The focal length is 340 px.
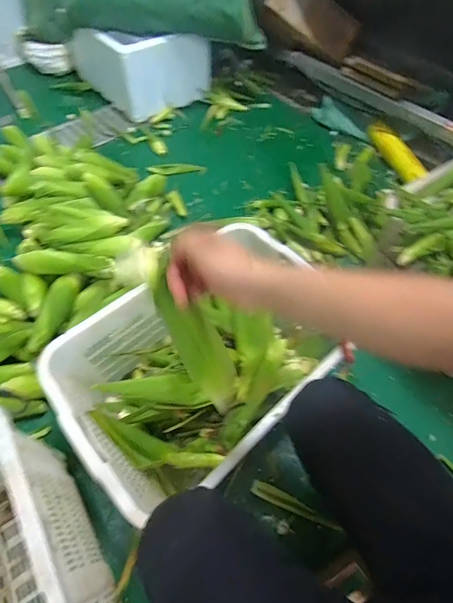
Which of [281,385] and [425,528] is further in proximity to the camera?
[281,385]

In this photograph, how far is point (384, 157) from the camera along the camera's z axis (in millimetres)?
1504

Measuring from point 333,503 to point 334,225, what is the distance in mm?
980

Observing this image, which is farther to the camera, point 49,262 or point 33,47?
point 33,47

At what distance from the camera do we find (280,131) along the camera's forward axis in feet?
5.238

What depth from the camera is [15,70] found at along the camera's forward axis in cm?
188.7

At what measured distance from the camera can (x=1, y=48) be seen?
1832 millimetres

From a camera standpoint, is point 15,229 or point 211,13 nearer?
point 15,229

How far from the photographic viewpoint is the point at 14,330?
3.170 ft

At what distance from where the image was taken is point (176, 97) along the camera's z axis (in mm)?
1681

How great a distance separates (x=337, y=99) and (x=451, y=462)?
155.6 centimetres

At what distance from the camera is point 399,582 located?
0.461 metres

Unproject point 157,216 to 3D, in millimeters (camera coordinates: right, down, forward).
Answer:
(-263, -328, 1298)

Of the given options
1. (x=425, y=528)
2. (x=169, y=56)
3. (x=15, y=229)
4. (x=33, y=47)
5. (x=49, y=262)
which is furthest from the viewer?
(x=33, y=47)

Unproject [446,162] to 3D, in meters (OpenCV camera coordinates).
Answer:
(0.928, -0.589, 1.426)

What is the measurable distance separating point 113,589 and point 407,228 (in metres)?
0.972

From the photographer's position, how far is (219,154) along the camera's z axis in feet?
5.418

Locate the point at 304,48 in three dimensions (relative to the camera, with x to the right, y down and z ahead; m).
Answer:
(0.363, -1.175, 1.565)

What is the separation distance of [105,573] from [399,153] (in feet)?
5.426

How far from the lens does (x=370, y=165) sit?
60.12 inches

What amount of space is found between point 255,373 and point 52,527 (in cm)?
44.7

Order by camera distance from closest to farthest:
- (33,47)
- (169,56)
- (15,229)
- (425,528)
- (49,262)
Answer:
(425,528)
(49,262)
(15,229)
(169,56)
(33,47)

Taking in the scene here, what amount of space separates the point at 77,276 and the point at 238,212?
2.402ft
